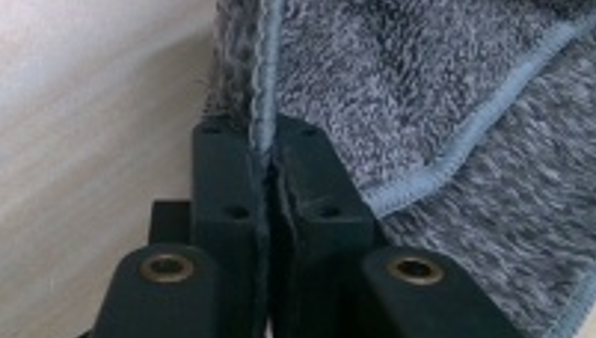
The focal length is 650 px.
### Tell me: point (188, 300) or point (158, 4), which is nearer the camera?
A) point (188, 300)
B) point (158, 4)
A) point (188, 300)

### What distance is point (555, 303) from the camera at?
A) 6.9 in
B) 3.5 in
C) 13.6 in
A) 6.9 in

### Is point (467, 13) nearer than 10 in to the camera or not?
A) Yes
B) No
A) Yes

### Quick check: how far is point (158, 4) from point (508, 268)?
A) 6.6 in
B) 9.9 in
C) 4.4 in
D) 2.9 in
C) 4.4 in

